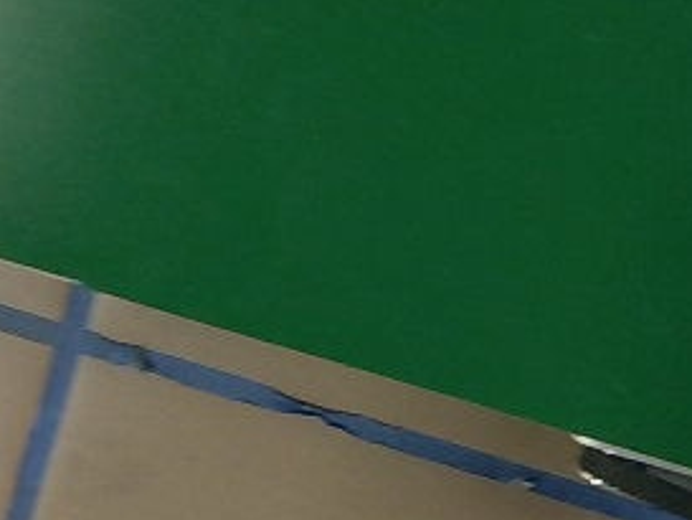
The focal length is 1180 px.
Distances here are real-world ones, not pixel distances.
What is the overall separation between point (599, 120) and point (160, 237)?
0.441 feet

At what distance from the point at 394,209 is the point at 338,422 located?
0.406 ft

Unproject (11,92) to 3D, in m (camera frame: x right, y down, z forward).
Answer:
(-0.096, -0.048, 0.348)

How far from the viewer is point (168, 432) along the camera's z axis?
0.452 meters

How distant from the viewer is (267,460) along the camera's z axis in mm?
453

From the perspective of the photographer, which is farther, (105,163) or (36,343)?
(36,343)

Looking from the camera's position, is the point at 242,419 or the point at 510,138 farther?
the point at 242,419

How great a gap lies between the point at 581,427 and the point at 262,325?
104 mm

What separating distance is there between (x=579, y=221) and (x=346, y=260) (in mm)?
71

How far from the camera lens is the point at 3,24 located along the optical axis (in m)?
0.343

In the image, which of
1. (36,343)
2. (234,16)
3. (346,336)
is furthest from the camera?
(36,343)

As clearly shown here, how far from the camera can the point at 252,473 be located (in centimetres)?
45.5

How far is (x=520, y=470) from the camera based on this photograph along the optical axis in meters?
0.450

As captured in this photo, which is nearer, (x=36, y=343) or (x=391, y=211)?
(x=391, y=211)

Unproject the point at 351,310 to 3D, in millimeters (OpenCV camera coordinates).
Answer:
(2, 15, 359)

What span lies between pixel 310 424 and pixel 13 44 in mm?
181

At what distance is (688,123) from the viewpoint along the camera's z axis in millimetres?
339

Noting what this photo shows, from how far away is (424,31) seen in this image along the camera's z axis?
0.337 m

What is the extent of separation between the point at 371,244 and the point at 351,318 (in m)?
0.024

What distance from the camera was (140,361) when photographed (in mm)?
445

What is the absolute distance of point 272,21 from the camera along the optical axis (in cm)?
33.9

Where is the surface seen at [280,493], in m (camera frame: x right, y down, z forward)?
(-0.025, 0.089, 0.457)

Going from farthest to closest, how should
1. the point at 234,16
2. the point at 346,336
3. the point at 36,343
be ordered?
the point at 36,343
the point at 346,336
the point at 234,16
